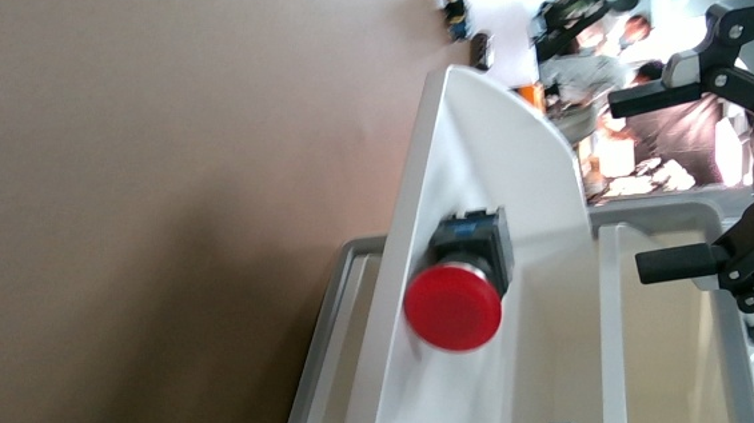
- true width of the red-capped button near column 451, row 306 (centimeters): 3.6
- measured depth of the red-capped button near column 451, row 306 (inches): 7.8
